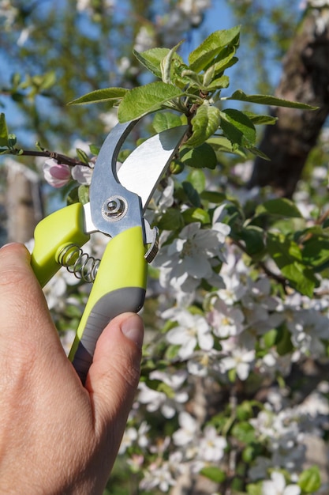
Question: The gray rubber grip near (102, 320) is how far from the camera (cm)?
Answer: In this image, the depth of the gray rubber grip near (102, 320) is roughly 46.7 cm.

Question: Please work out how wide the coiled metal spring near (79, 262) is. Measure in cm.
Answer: To fit around the coiled metal spring near (79, 262), the fingers should spread 1.5 cm.

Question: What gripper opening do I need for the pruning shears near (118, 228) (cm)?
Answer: The breadth of the pruning shears near (118, 228) is about 7.0 cm.

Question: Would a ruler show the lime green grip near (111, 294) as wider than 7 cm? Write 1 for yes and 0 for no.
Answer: 0

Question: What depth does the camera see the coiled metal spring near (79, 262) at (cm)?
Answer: From where the picture was taken, the coiled metal spring near (79, 262) is about 50.1 cm away.

